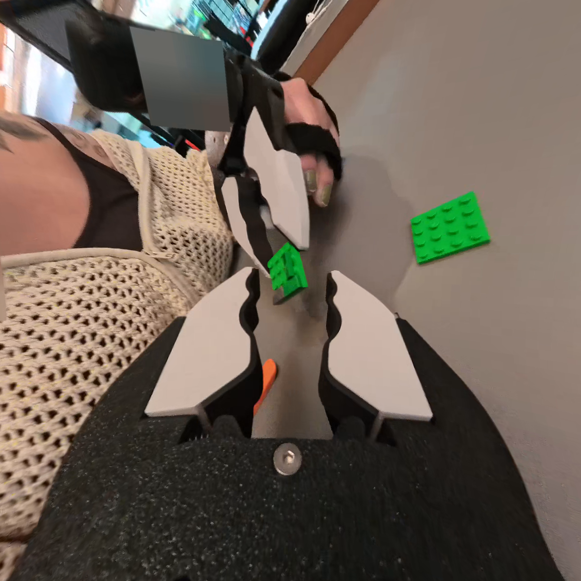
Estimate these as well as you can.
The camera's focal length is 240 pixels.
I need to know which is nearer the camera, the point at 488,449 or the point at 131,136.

The point at 488,449

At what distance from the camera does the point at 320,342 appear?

Approx. 16.8 cm

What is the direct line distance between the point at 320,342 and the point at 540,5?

Approx. 24.2 cm

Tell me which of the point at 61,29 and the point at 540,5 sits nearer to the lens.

The point at 540,5

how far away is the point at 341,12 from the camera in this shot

Approx. 32.9 cm

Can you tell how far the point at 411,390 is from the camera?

Approx. 6.7 cm

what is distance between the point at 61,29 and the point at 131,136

Approx. 518.7 cm

